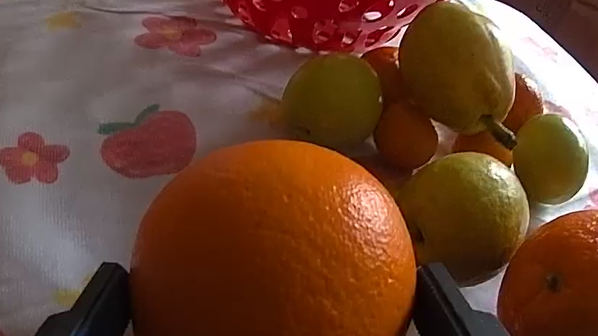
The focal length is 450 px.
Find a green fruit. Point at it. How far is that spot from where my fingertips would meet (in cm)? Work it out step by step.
Where the fingertips would meet: pixel (273, 266), depth ≈ 13.1 cm
Green fruit: pixel (332, 100), depth ≈ 20.3 cm
Ahead = object depth - fingertip depth = 20.3 - 13.1 = 7.2 cm
Right of the fingertips ≈ 2.7 cm
Down from the fingertips ≈ -5.8 cm
Total distance = √(ahead² + right² + down²) = √(7.2² + 2.7² + (-5.8)²) = 9.6 cm
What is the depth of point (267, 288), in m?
0.083
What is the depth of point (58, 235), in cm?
16.4
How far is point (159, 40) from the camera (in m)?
0.276
